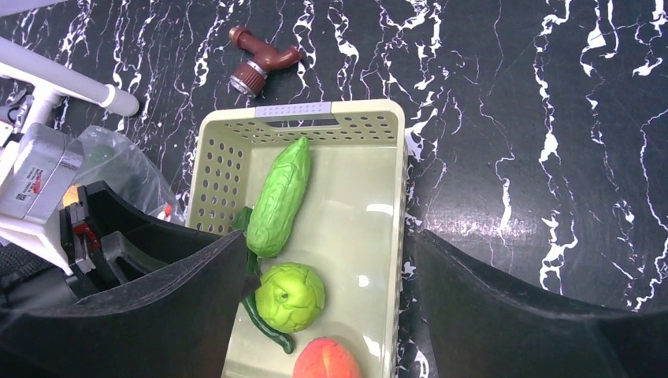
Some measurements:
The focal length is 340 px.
Input: Depth estimate for the red-orange tomato at [327, 358], please.
(a) 0.14 m (b) 0.03 m (c) 0.30 m (d) 0.06 m
Output: (c) 0.30 m
Input: ok so point [74, 55] and point [77, 268], which one is further away from the camera in this shot
(a) point [77, 268] (b) point [74, 55]
Output: (b) point [74, 55]
Input: Please compute the straight-line distance between point [74, 55] and point [558, 286].
(a) 1.58 m (b) 0.79 m
Output: (b) 0.79 m
Input: Of point [553, 62] and point [45, 227], which is a longer way from the camera?
(a) point [45, 227] (b) point [553, 62]
Output: (b) point [553, 62]
Input: When you look at this picture and think about how far things are from the camera, which would you say is nearer, point [558, 286] or point [366, 41]?
(a) point [366, 41] (b) point [558, 286]
Output: (b) point [558, 286]
Input: depth from camera for point [410, 231]
(a) 0.71 m (b) 0.34 m
Output: (b) 0.34 m
Input: Checking: how far is the red-orange tomato at [327, 358] from point [553, 62]?
(a) 0.35 m (b) 0.70 m
Output: (a) 0.35 m
